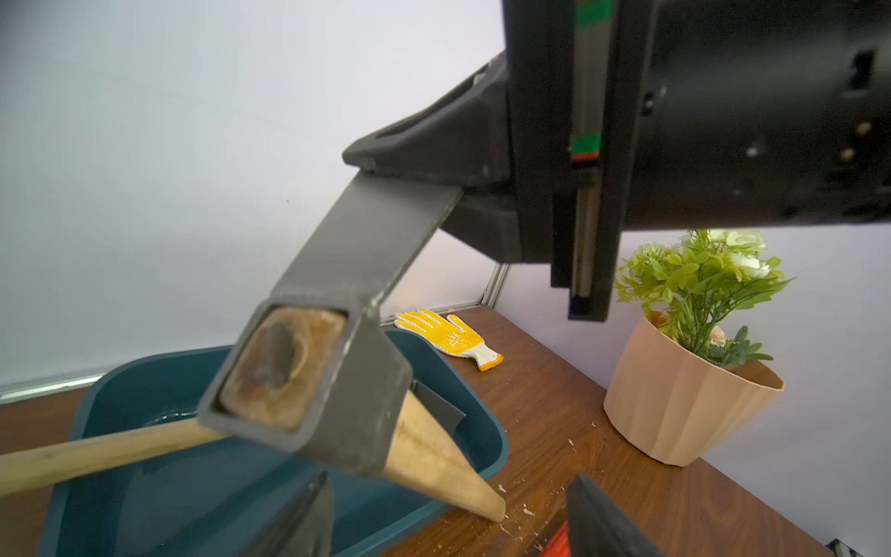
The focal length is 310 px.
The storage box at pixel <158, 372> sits 35 centimeters from the gripper's fingertips.
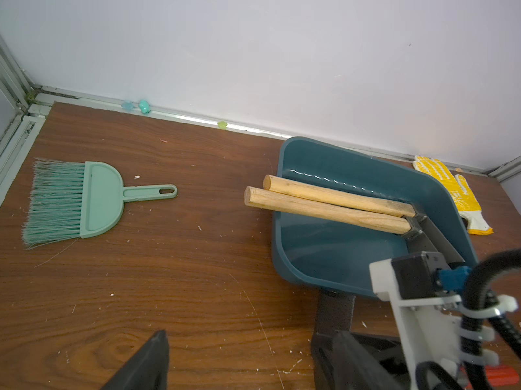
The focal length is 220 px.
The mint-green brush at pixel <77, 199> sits 34 centimeters from the gripper's fingertips.
